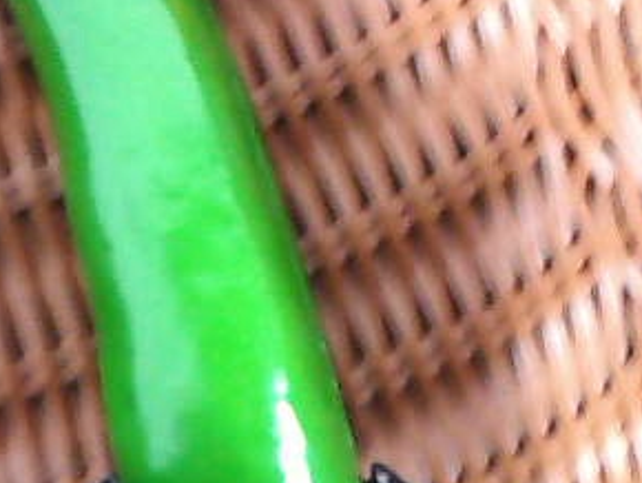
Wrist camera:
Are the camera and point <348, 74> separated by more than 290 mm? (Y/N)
N
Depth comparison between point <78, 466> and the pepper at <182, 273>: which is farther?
I'd go with point <78, 466>.
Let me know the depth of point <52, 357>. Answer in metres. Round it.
The depth is 0.14 m.
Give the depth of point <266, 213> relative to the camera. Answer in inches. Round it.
Point <266, 213> sits about 5 in away.
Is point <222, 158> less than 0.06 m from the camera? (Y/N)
N
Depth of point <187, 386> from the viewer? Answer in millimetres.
Roughly 107 mm from the viewpoint.
